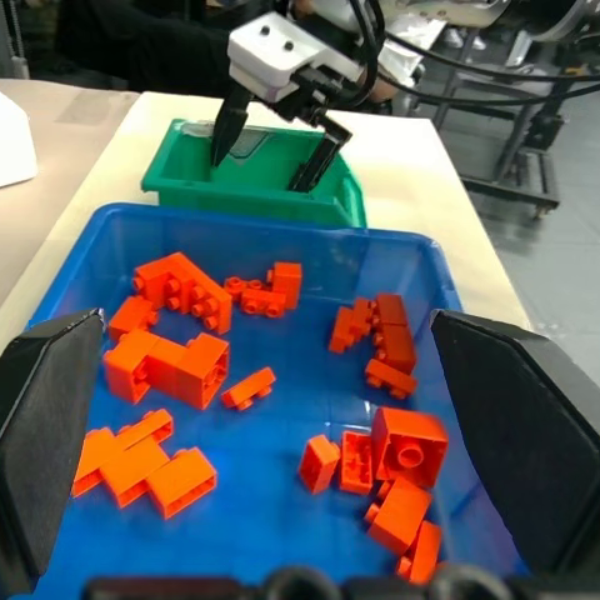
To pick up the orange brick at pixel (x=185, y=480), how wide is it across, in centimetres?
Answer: Around 3.0 cm.
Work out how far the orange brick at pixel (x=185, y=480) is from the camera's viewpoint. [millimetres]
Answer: Around 231 mm.
